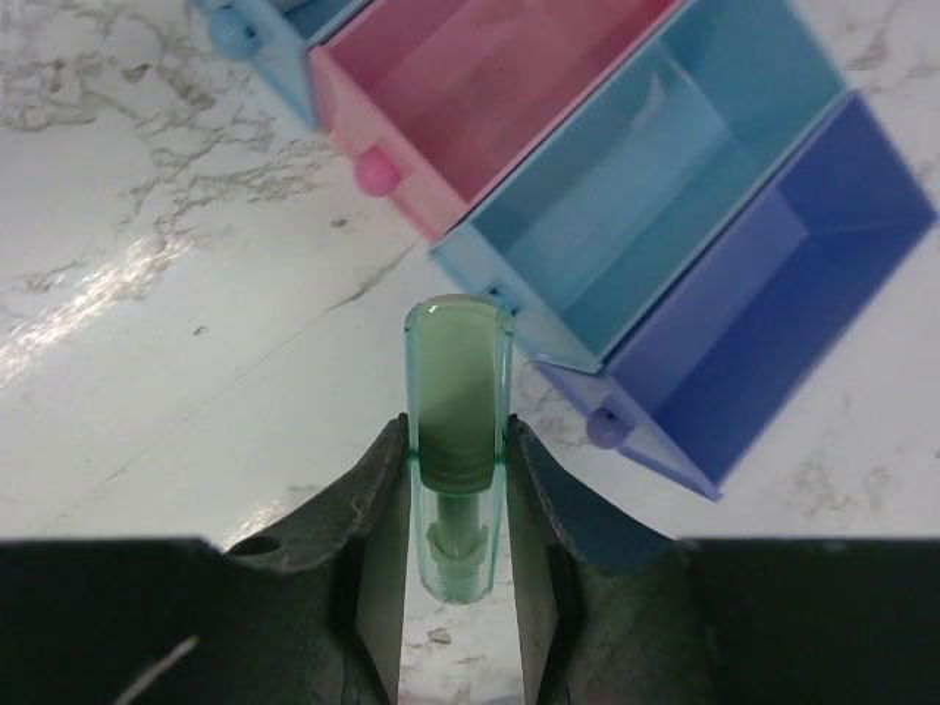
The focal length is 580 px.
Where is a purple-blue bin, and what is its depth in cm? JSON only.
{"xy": [686, 392], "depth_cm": 29.5}
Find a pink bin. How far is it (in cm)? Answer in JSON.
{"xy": [438, 91], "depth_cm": 26.9}
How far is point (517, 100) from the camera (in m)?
0.277
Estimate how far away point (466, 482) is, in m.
0.147
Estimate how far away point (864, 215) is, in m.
0.279
